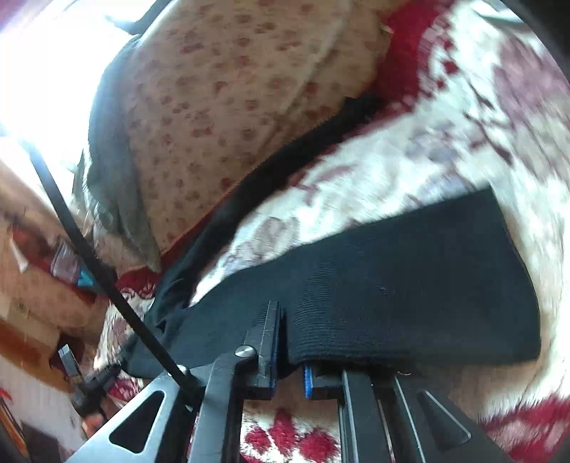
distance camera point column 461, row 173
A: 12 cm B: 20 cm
A
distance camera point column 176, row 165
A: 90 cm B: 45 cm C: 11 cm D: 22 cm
B
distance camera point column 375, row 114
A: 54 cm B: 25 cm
B
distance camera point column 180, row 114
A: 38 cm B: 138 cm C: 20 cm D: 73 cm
A
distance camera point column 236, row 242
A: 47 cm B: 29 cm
B
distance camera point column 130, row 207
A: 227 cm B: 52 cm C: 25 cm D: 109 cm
B
